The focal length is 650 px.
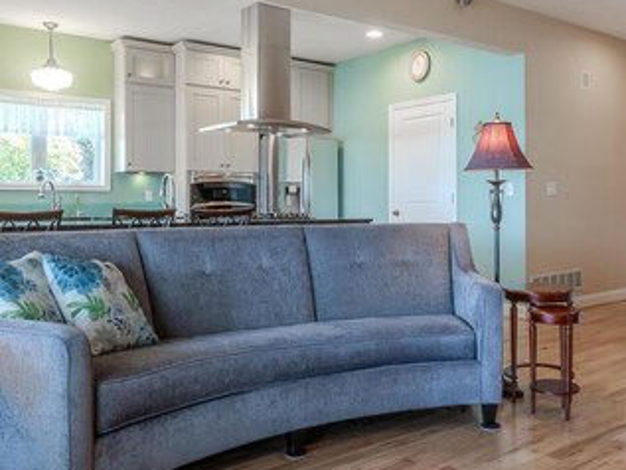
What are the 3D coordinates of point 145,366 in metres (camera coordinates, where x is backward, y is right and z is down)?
(-2.30, -0.54, 0.44)

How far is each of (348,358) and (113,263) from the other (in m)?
1.02

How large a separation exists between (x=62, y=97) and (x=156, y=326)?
4.74m

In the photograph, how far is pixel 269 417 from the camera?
2579 millimetres

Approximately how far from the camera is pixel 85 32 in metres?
6.68

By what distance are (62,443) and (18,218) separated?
199cm

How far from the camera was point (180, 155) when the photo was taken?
7.01 metres

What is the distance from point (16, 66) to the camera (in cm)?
659

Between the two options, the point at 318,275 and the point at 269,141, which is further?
the point at 269,141

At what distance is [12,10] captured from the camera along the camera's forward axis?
6022 millimetres

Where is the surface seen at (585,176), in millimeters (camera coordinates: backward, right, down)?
(-5999, 2669, -569)

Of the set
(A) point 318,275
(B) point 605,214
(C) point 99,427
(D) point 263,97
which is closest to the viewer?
(C) point 99,427

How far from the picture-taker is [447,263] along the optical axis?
3.37 metres

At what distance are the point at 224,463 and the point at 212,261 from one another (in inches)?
33.2

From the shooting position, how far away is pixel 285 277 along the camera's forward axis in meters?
3.13

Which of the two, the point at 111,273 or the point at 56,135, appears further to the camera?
the point at 56,135

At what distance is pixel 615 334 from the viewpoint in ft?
15.5

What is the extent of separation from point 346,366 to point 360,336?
0.45 feet

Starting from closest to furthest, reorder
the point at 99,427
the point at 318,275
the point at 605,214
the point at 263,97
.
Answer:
the point at 99,427 < the point at 318,275 < the point at 263,97 < the point at 605,214

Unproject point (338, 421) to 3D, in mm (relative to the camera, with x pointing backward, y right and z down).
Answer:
(-2860, 126, 807)

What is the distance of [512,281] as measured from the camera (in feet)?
18.7

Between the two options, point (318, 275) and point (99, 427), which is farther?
point (318, 275)

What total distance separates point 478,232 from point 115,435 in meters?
4.38
